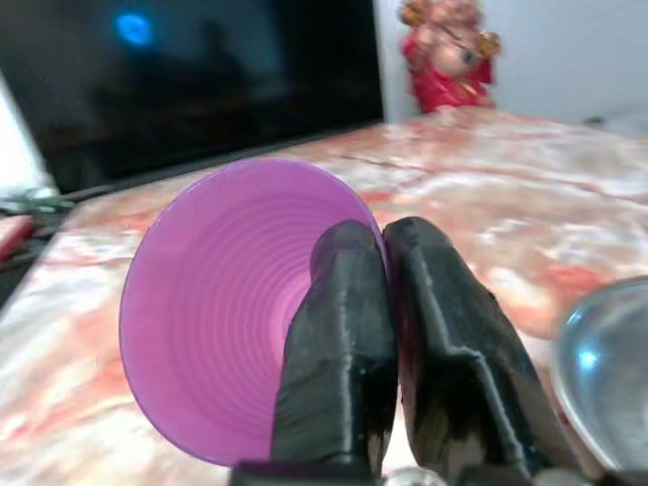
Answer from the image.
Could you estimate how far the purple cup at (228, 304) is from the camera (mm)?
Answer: 138 millimetres.
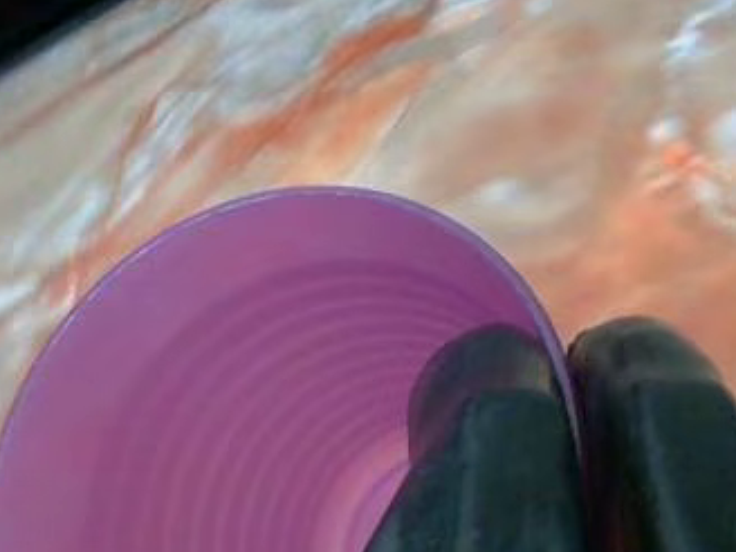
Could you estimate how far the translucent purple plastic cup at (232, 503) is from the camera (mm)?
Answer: 150 millimetres.
